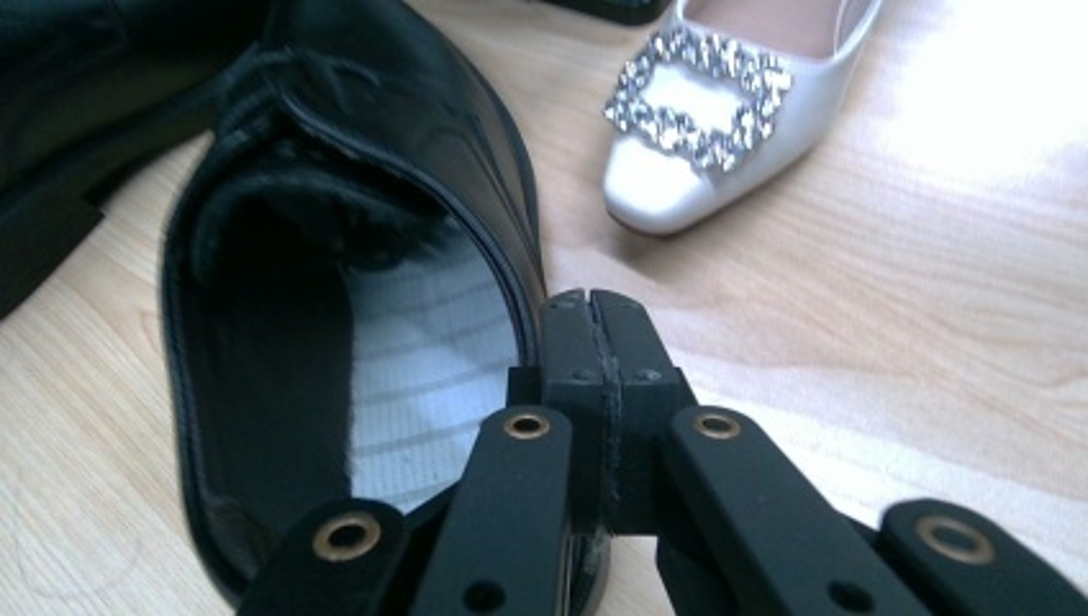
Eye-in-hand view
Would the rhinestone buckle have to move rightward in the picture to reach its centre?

no

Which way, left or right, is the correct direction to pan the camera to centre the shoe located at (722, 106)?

right

